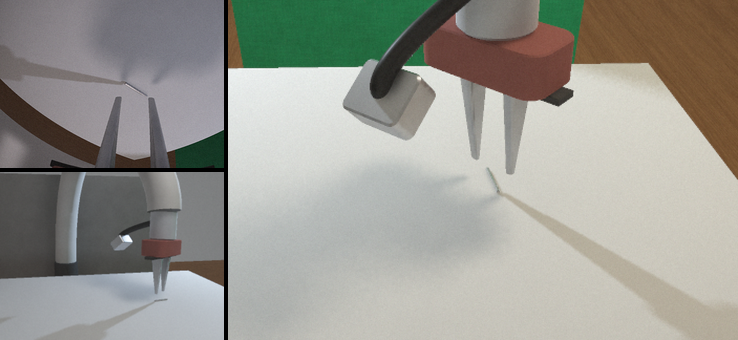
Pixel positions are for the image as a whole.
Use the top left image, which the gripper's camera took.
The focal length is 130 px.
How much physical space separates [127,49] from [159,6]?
5.3 centimetres

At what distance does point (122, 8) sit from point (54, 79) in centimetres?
13.8

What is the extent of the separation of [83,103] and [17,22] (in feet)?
0.522

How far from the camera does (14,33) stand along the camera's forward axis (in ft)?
0.464

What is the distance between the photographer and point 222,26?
0.260 ft

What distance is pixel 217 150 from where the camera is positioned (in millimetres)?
340

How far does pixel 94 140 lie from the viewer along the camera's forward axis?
11.54 inches

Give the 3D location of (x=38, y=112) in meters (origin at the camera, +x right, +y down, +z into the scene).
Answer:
(-1.434, 0.540, 2.142)

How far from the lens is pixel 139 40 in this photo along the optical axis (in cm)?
11.6

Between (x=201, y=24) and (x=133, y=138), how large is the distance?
0.236 m

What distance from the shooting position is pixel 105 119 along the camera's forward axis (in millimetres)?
217

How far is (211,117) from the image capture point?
0.162m

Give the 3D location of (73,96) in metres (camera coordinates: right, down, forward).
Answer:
(-0.061, 0.020, 0.195)

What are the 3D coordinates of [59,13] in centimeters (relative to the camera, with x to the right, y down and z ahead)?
(-5.9, -7.3, 11.4)

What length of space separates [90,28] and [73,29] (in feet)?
0.066

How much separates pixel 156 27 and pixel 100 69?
0.255ft

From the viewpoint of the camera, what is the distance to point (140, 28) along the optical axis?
10.8cm

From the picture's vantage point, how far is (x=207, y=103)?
145 millimetres
